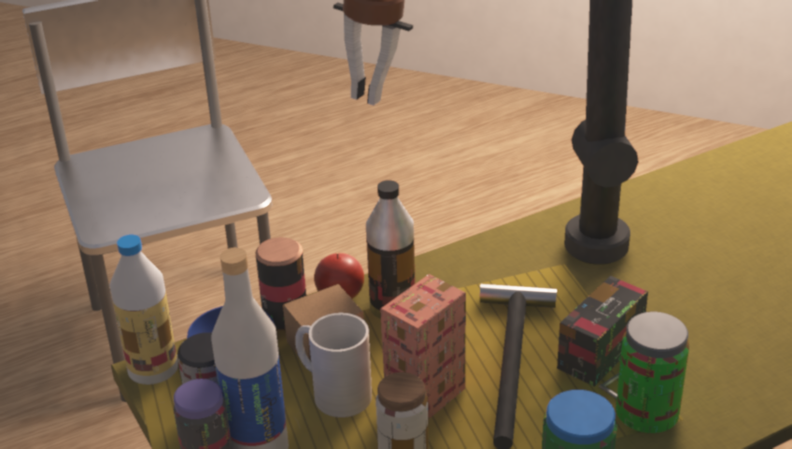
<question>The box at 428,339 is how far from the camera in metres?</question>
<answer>It's 1.46 meters away.</answer>
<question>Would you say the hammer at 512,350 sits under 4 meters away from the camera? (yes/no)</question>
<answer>yes</answer>
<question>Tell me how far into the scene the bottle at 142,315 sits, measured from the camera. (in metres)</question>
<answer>I'd say 1.54 meters.</answer>
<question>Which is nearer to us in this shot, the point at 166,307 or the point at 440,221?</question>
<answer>The point at 166,307 is closer.</answer>
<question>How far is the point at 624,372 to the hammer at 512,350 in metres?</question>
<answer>About 0.18 meters apart.</answer>
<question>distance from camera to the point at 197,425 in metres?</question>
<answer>The depth is 1.38 meters.</answer>
